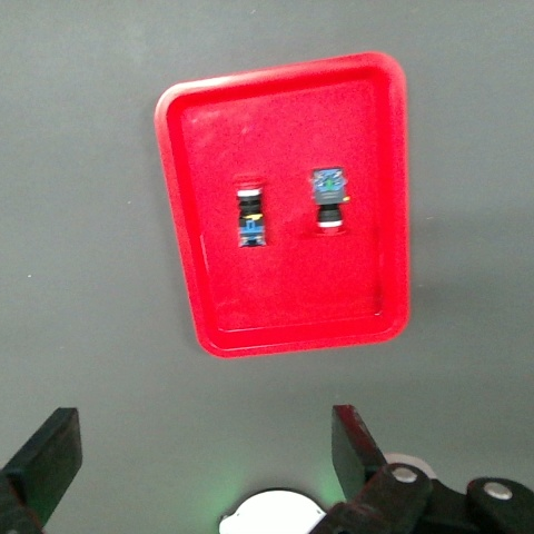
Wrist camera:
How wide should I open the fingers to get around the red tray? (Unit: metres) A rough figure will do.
It measures about 0.27 metres.
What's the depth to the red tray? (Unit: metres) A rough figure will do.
Roughly 0.55 metres.
